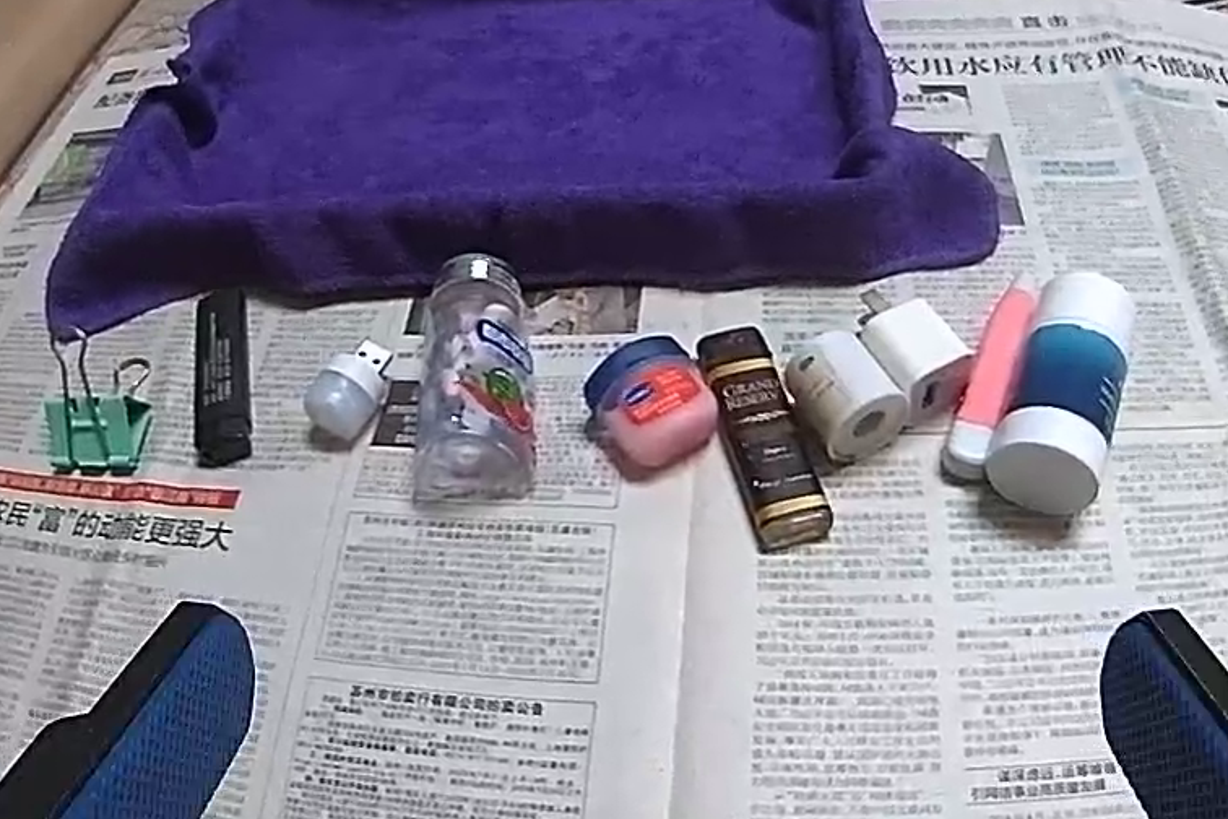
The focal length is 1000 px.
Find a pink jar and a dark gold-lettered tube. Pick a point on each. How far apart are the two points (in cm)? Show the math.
Pink jar: pixel (650, 413), depth ≈ 30.7 cm
Dark gold-lettered tube: pixel (764, 437), depth ≈ 30.8 cm
Difference across the image ≈ 3.6 cm
Depth difference = 30.8 − 30.7 = 0.1 cm
Total distance = √(difference across the image² + depth difference²) = √(3.6² + 0.1²) = 3.6 cm
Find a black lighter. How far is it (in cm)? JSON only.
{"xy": [220, 376], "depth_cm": 34.1}
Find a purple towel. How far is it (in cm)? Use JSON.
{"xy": [528, 104], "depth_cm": 44.2}
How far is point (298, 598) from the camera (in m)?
0.291
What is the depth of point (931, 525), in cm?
29.4
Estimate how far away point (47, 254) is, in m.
0.416
